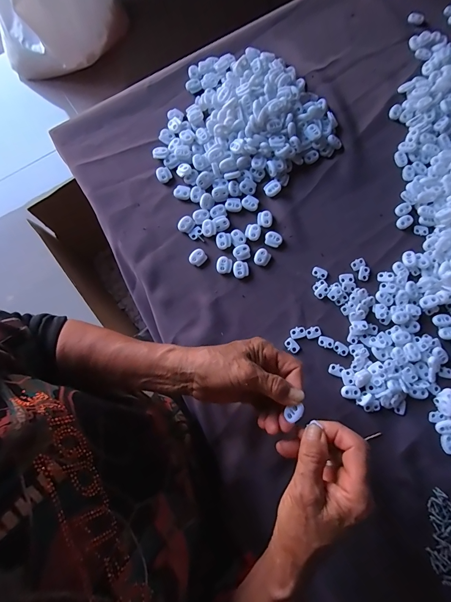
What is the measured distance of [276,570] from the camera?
9.67 inches

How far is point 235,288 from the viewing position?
15.70 inches

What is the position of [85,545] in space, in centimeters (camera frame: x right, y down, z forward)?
(-8.5, 14.9, 19.2)

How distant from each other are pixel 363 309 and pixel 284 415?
0.595 feet

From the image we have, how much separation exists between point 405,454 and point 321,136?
0.41m

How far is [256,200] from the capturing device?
0.42 metres

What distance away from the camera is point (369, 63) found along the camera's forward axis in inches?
18.36

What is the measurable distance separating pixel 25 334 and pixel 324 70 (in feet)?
1.72

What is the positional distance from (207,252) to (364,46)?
39.8 cm

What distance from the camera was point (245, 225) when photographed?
41.2 centimetres

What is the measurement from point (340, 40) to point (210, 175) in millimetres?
299

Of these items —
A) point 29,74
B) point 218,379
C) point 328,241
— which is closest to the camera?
point 218,379

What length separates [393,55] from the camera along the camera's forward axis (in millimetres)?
467

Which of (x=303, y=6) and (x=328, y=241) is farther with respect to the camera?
(x=303, y=6)

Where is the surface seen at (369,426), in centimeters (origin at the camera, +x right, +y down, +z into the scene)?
(16.7, 14.6, 36.6)

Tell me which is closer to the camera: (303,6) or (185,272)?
(185,272)

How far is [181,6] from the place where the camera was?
126.0 centimetres

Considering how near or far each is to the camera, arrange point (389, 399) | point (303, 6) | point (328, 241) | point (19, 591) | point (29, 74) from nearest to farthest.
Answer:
point (19, 591), point (389, 399), point (328, 241), point (303, 6), point (29, 74)

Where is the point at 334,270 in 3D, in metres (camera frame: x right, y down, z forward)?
(0.140, -0.039, 0.403)

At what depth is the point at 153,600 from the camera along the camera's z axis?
20.5 cm

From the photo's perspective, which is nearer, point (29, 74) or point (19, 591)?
point (19, 591)

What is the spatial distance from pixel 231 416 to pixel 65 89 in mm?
1394

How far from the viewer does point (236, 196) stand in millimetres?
418
